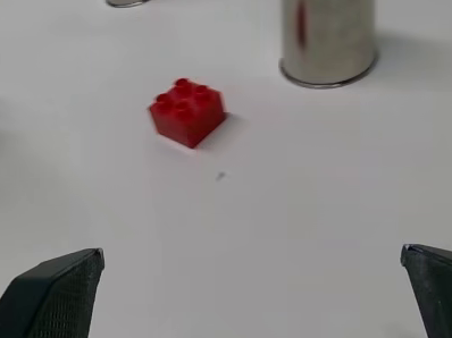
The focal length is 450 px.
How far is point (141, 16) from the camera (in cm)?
37.4
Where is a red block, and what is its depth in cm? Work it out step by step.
Pixel: (187, 111)
Edges: (161, 134), (212, 89)
Apparent size = sqrt((212 - 161)^2 + (134 - 89)^2) = 68 px
Real size ≈ 3.9 cm
Distance = focal length * real size / apparent size = 450 * 3.9 / 68 = 25.8 cm
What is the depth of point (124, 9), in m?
0.389
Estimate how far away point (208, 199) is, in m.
0.226
